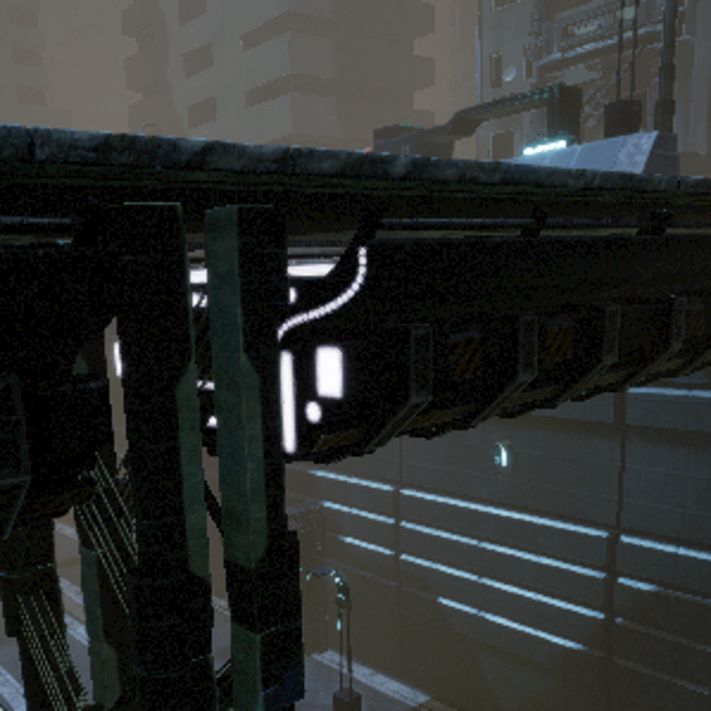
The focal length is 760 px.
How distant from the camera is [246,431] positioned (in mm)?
5136

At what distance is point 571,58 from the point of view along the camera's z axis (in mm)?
30108

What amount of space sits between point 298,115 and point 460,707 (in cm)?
3294

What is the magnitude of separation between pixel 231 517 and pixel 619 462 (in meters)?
13.6

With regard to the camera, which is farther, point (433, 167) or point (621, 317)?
point (621, 317)

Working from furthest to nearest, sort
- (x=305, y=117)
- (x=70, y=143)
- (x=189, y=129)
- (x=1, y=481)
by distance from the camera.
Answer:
(x=189, y=129) → (x=305, y=117) → (x=1, y=481) → (x=70, y=143)

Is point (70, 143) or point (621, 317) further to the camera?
point (621, 317)

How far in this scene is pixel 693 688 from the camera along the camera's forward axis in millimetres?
16222

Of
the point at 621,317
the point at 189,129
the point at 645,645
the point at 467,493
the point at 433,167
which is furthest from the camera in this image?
the point at 189,129

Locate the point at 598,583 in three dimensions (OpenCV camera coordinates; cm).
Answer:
(520, 516, 1747)

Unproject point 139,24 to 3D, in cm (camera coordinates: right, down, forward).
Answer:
(-1488, -2167, 5282)

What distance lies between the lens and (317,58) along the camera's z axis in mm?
44728

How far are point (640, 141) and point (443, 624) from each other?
12.2 metres

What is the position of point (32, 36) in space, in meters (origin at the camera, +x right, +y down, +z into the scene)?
(-27.07, -25.96, 63.56)

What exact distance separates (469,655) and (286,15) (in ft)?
117

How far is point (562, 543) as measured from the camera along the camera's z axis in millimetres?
17995

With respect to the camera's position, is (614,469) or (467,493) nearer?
(614,469)

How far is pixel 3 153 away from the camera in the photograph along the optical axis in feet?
8.57

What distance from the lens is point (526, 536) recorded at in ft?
61.0

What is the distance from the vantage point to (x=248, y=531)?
5.20 meters

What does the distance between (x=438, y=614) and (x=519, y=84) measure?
74.9ft

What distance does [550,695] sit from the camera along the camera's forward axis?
1865cm

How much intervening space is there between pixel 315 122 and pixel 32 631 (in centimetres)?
4133
